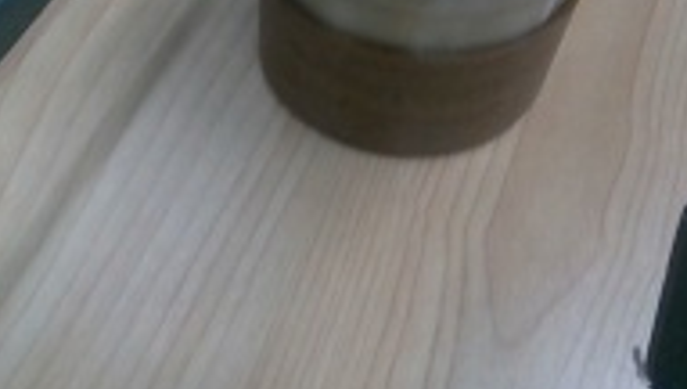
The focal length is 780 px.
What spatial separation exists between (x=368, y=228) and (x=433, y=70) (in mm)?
36

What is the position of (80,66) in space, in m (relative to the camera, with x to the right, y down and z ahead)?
(-0.066, -0.032, 0.188)

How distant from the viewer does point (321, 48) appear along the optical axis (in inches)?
6.32

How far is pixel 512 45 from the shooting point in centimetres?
15.8

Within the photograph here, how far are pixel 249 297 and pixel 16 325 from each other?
0.156ft

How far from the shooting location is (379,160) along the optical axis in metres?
0.180

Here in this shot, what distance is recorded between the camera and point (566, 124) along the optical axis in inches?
7.47

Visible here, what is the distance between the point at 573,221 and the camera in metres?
0.175

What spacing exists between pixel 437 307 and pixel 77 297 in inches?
2.87

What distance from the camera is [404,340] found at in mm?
156

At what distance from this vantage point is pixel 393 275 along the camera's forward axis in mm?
164

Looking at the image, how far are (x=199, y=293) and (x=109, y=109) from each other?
0.178 feet

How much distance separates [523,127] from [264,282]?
0.072 metres

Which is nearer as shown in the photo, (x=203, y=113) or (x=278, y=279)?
(x=278, y=279)

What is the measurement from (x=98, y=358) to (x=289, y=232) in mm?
48

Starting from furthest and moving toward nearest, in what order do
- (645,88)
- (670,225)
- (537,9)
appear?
(645,88), (670,225), (537,9)

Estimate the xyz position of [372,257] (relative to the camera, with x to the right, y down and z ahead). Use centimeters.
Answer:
(0.5, 1.3, 16.5)

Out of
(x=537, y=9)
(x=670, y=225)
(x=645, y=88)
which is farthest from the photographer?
(x=645, y=88)

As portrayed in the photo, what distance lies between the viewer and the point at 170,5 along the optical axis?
20.2 cm

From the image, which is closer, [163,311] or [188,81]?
[163,311]

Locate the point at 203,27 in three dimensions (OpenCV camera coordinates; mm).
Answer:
(-37, -43, 199)

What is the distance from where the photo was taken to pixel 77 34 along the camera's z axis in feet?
0.637
